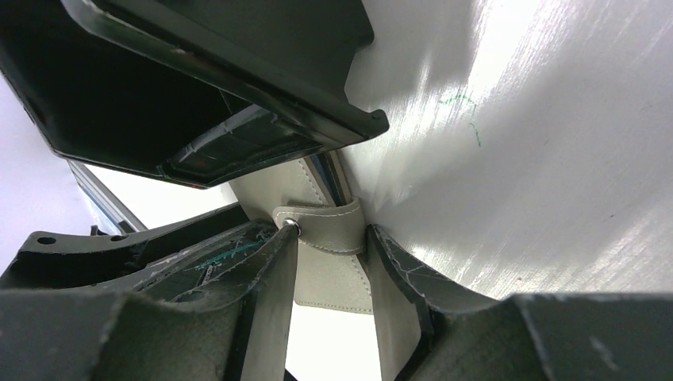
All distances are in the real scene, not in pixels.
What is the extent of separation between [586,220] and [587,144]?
22 millimetres

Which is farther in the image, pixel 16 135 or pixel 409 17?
pixel 16 135

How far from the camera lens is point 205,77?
0.069m

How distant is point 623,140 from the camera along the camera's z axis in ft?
0.261

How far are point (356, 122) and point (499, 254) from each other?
67mm

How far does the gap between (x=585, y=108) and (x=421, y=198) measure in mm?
57

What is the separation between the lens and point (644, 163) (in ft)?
0.259

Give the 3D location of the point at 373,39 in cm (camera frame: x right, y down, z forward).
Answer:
(1.2, -4.9, 10.9)

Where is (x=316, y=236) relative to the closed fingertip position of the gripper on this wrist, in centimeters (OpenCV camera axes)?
(-0.7, 0.4, 0.8)

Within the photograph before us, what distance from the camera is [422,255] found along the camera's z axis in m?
0.139

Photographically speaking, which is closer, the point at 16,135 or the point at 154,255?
the point at 154,255

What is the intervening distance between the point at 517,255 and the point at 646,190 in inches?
1.54

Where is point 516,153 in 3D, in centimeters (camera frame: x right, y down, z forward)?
(5.1, -1.1, 9.7)

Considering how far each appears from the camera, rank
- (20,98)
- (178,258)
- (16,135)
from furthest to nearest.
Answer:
(16,135) > (178,258) > (20,98)

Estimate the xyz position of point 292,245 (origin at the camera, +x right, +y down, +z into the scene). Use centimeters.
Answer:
(-1.6, 2.0, 13.0)

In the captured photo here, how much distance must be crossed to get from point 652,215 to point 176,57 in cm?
11.2

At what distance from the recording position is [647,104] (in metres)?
0.074

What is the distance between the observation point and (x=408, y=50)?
0.342 feet

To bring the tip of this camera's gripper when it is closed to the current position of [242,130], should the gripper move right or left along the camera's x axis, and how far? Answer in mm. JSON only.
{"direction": "left", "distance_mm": 28}

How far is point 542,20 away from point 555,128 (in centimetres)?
2.7

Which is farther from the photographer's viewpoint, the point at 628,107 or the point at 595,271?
the point at 595,271

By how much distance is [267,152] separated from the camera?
0.123 m

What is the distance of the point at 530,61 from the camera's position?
8.4cm

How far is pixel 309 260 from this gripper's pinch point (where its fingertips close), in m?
0.031

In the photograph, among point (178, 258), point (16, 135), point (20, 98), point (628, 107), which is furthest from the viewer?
point (16, 135)

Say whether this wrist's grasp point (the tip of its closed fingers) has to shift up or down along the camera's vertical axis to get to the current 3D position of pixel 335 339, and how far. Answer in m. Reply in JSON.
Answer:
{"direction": "down", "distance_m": 0.081}

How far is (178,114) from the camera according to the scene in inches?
6.27
